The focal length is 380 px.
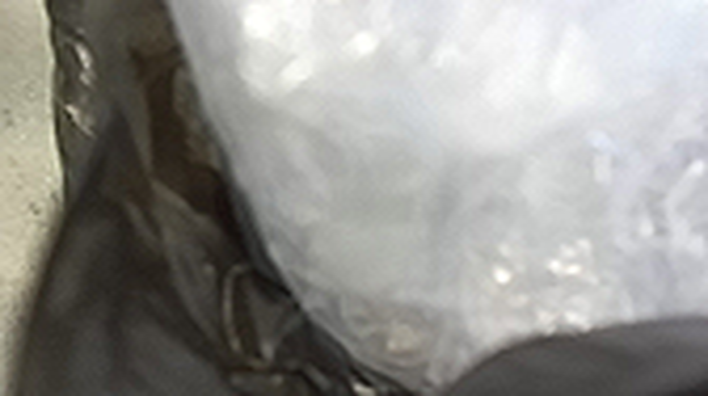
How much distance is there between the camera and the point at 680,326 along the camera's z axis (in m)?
0.124

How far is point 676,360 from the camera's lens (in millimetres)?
105

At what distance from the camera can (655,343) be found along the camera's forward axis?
0.381ft

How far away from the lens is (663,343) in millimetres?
117

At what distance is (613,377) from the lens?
9.8cm
